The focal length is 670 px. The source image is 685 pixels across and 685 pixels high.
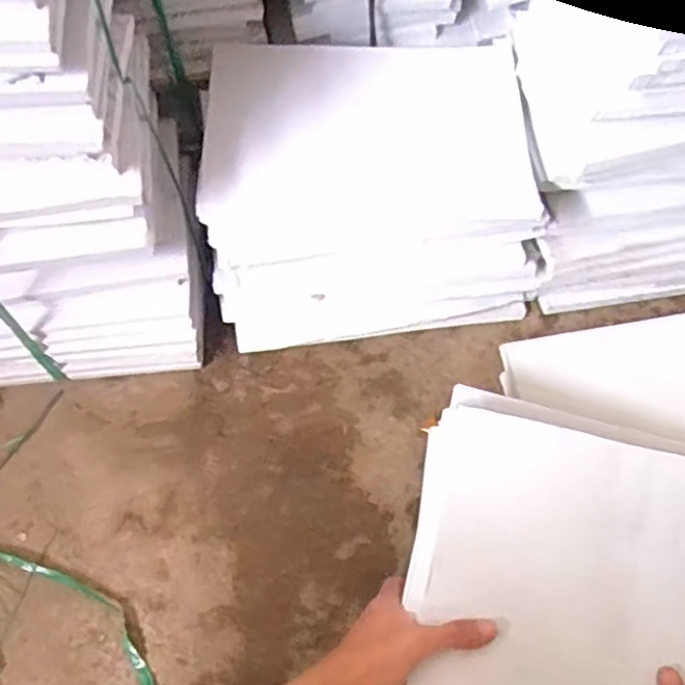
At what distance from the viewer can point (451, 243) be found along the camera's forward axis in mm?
575

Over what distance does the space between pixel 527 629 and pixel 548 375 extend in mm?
232

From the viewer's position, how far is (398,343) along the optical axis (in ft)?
2.131

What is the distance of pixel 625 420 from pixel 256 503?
1.063ft

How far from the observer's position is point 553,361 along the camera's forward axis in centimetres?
60.2

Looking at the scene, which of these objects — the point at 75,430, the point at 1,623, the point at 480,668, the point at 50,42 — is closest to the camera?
the point at 50,42

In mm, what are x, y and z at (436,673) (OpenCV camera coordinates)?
(59, 208, 422)

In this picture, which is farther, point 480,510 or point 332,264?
point 332,264

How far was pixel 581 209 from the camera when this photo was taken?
0.576m

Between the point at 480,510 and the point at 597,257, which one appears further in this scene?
the point at 597,257

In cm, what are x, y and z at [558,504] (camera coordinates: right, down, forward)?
(15.0, 11.2, 46.3)

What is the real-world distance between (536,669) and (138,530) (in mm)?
324

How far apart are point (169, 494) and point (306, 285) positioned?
0.213 meters

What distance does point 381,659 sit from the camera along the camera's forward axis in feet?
1.311

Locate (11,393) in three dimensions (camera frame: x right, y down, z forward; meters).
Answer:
(-0.306, 0.048, 0.621)

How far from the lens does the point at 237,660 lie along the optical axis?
20.00 inches

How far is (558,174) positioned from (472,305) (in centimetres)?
14.1

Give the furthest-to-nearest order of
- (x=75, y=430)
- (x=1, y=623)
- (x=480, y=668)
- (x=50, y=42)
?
(x=75, y=430), (x=1, y=623), (x=480, y=668), (x=50, y=42)

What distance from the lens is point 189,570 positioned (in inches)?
21.42

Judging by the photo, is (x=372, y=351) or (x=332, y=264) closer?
(x=332, y=264)

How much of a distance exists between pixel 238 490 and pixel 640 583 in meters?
0.316

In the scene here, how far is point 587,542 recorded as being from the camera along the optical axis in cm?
45.6

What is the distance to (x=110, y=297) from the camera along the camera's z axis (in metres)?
0.573
